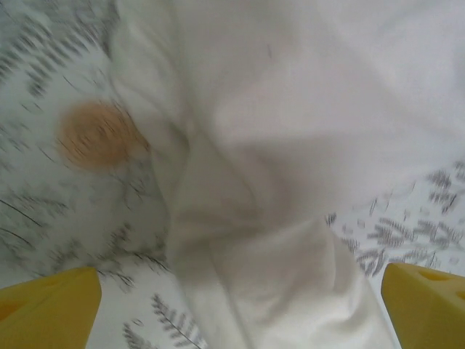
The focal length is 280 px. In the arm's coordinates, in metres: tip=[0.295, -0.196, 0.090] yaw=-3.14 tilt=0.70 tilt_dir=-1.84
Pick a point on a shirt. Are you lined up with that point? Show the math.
Shirt: pixel (275, 239)
Going straight down, the gripper lands at: (215, 262)
Gap right in the picture ≈ 0.033 m
Gap up in the picture ≈ 0.012 m
Picture right, in the arm's axes = (cos(yaw), sin(yaw)) = (cos(-3.14), sin(-3.14)) = (-1.000, -0.002)
Picture up, in the arm's axes = (-sin(yaw), cos(yaw)) = (0.002, -1.000)
Move = gap right · picture right + gap up · picture up = 0.033 · (-1.000, -0.002) + 0.012 · (0.002, -1.000) = (-0.033, -0.012) m
New position = tip + move = (0.295, -0.196) + (-0.033, -0.012) = (0.262, -0.208) m
Length of the move = √((-0.033)² + (-0.012)²) = 0.035 m
Lined up (within 0.02 m)? 0.035 ≥ 0.02, so no
